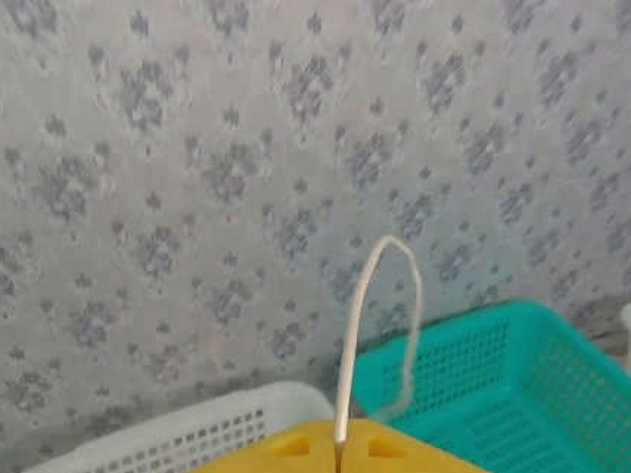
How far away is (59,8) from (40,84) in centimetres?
4.9

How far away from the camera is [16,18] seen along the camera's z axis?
1.104ft

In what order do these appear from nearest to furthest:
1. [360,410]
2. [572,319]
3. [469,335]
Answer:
[360,410] → [469,335] → [572,319]

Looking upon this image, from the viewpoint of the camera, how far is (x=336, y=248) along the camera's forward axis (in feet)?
1.72

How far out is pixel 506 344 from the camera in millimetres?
642

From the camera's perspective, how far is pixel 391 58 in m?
0.43

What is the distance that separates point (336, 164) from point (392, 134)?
0.05 m

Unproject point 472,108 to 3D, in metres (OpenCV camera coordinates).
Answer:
(0.133, -0.109, 0.487)

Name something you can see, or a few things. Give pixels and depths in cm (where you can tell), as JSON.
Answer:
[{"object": "patterned wall", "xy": [145, 103], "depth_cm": 39.0}, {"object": "single white wire", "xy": [353, 326]}]

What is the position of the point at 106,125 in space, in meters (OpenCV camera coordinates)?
(-0.140, -0.074, 0.390)

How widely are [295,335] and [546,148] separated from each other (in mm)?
301

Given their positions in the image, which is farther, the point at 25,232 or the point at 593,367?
the point at 593,367

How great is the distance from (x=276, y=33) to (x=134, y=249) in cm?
19.6

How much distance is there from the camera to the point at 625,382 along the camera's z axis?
555mm

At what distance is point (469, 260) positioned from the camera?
0.60 meters

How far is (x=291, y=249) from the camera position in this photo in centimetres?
50.7

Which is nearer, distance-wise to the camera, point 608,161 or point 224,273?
point 224,273

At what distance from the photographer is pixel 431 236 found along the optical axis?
55.8 centimetres
